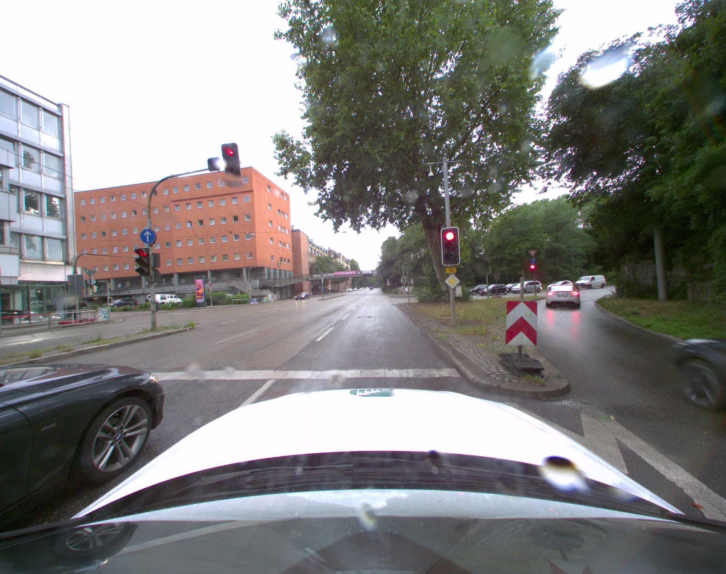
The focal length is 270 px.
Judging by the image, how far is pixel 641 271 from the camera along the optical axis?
18079mm

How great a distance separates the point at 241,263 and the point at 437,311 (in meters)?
52.7

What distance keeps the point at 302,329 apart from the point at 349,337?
298 centimetres

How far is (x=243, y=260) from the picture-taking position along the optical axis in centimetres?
5676

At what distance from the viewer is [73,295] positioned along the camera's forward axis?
19.0 meters

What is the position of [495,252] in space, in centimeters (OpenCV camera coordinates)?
(3046, -776, 6521)

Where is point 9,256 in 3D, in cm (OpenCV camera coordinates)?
(-2292, -180, 1734)

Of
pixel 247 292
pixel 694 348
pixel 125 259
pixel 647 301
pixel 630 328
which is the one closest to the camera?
pixel 694 348

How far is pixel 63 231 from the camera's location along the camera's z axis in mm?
23286

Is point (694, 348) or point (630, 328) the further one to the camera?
point (630, 328)

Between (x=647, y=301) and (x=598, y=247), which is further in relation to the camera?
(x=598, y=247)

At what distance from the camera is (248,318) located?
16.2m

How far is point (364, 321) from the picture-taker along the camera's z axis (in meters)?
12.4

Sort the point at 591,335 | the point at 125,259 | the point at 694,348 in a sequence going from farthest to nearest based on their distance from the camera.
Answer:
the point at 125,259 > the point at 591,335 > the point at 694,348

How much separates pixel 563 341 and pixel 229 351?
8.99m

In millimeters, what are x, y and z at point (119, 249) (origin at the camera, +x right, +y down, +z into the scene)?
(-56618, -8048, 61850)

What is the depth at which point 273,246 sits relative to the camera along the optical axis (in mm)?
63653

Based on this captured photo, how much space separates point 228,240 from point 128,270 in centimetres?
2577

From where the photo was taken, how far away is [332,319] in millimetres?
14110

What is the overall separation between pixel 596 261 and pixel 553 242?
4190 centimetres

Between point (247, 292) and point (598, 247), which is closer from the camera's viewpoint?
point (598, 247)

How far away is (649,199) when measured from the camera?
8069 mm

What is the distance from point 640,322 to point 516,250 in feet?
153
